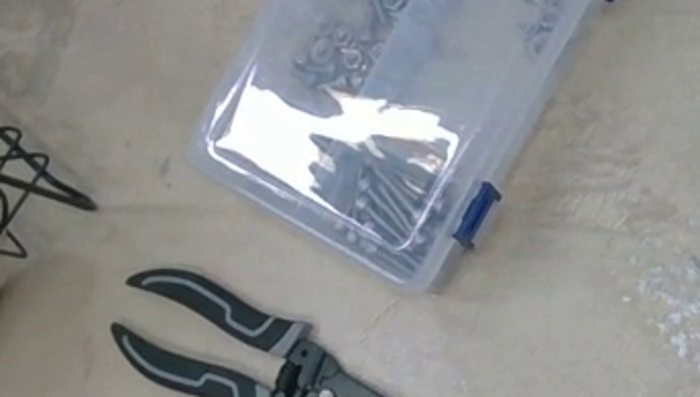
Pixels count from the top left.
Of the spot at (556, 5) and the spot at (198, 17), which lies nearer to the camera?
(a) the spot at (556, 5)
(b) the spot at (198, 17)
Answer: a
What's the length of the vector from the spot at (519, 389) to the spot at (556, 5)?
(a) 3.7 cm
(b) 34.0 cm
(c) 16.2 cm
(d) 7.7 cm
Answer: c
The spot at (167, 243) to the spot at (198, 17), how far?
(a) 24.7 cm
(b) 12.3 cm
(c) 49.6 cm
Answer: b
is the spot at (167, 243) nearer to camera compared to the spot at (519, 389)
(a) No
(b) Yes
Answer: a
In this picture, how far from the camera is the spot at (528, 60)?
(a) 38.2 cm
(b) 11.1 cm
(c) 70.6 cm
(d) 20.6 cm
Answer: a
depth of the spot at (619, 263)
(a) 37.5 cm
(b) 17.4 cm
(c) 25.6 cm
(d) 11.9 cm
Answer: a
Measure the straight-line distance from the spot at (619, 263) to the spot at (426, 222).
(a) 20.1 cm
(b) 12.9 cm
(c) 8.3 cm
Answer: c
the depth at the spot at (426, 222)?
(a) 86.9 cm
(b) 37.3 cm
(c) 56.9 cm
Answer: b
